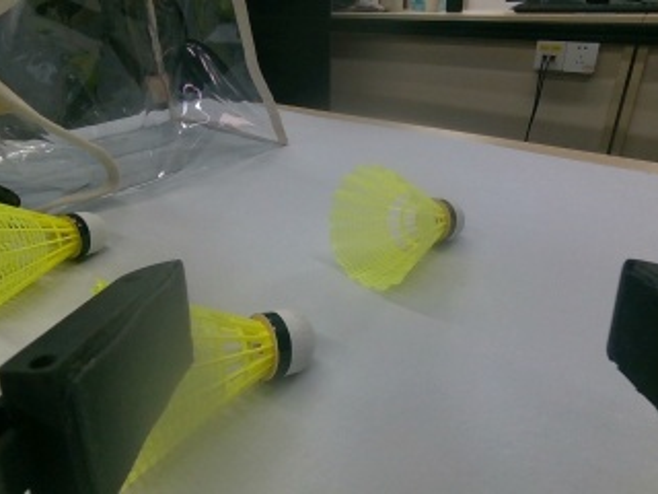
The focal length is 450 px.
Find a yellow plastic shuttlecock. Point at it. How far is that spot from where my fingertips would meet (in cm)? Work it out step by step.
Where the fingertips would meet: at (394, 272), depth ~ 11.2 cm
Yellow plastic shuttlecock: at (379, 233), depth ~ 25.9 cm
Forward = object depth - fingertip depth = 25.9 - 11.2 = 14.7 cm
Right of the fingertips ~ 0.3 cm
Down from the fingertips ~ -1.4 cm
Total distance = sqrt(forward**2 + right**2 + down**2) = sqrt(14.7**2 + 0.3**2 + (-1.4)**2) = 14.8 cm
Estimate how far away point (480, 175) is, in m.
0.375
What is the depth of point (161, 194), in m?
0.358
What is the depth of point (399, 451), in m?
0.154
